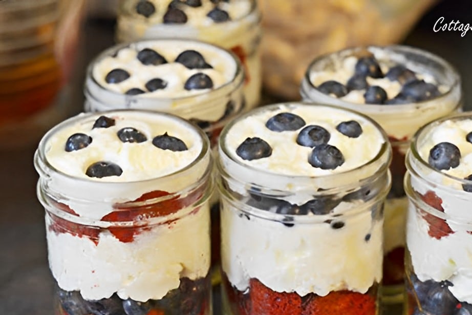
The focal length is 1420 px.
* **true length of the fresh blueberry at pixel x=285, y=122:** 0.7in.
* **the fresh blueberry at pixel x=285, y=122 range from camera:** 23.4in.
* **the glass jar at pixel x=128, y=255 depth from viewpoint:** 22.3in.
